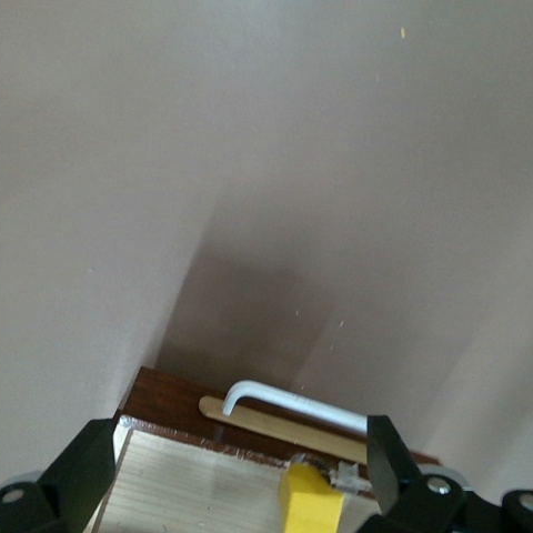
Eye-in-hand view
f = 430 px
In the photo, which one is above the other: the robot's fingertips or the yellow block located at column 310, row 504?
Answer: the robot's fingertips
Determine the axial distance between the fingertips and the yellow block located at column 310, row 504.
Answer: 0.196 m
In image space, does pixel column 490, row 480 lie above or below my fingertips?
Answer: below
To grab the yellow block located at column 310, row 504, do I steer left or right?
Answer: right
